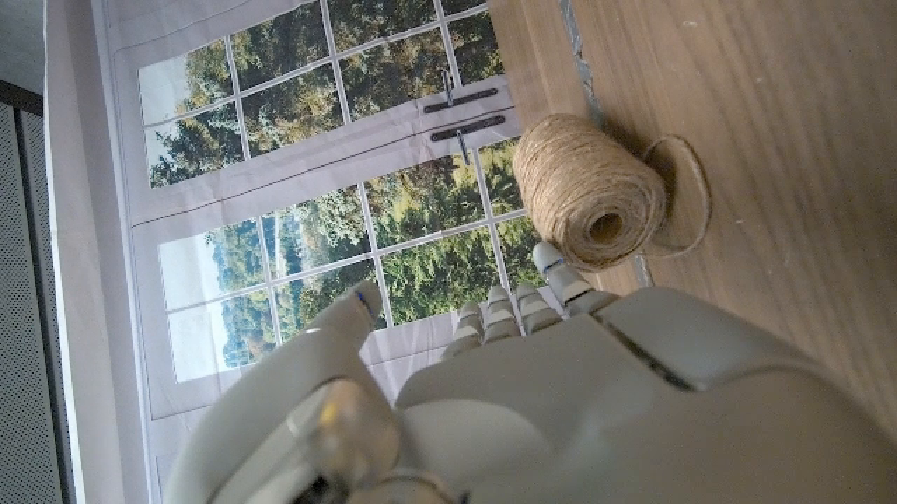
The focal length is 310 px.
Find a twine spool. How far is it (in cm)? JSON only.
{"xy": [593, 195], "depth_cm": 18.1}
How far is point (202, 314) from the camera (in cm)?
55.8
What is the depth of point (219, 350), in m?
0.549
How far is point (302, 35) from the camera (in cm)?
57.2
